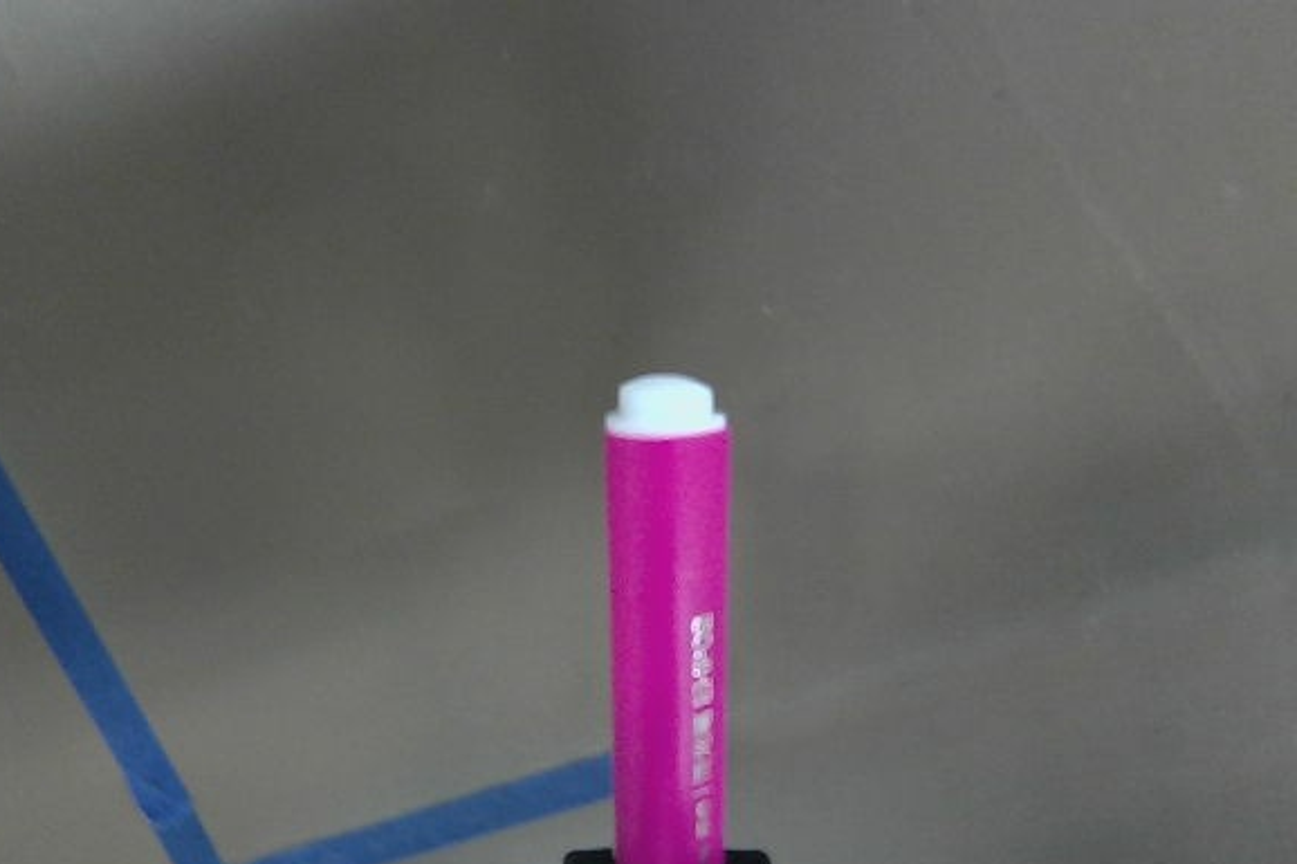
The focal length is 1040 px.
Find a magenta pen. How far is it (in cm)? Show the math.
Pixel: (665, 436)
Edges: (615, 725), (723, 725)
Apparent size = 723 - 615 = 108 px
Actual size ≈ 1.4 cm
Distance from the camera = focal length × actual size / apparent size = 1040 × 1.4 / 108 = 13.5 cm
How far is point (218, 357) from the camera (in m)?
0.181
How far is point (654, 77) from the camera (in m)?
0.165
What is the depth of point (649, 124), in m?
0.168
